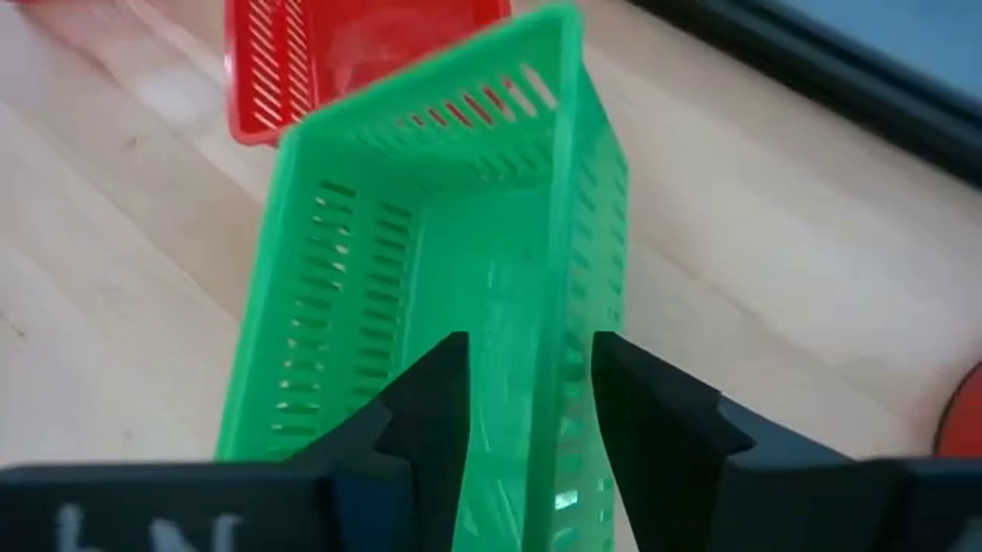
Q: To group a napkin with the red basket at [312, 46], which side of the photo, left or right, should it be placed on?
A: left
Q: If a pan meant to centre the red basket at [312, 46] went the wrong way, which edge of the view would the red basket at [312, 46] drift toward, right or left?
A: left
